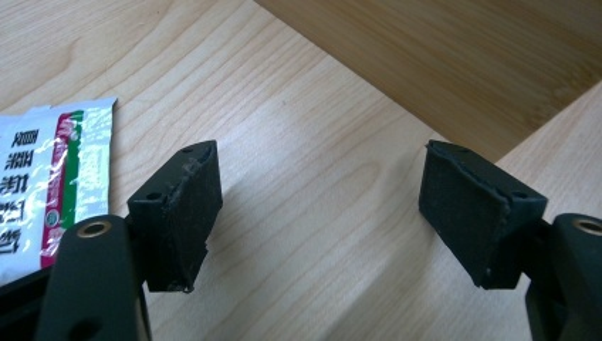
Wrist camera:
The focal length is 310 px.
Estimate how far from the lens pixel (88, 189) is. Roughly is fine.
about 98 millimeters

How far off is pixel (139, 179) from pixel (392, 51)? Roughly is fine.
about 98 millimeters

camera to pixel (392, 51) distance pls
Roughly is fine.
about 106 millimeters

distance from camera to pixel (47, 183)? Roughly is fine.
about 95 millimeters

